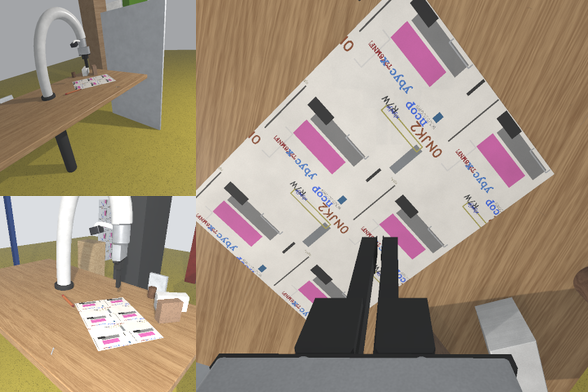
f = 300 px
* **the block at (512, 340) depth estimate:** 26.5 cm
* **depth at the surface at (542, 275):** 30.7 cm
* **estimated 3D distance, the surface at (542, 275) to the surface at (227, 169):** 33.1 cm
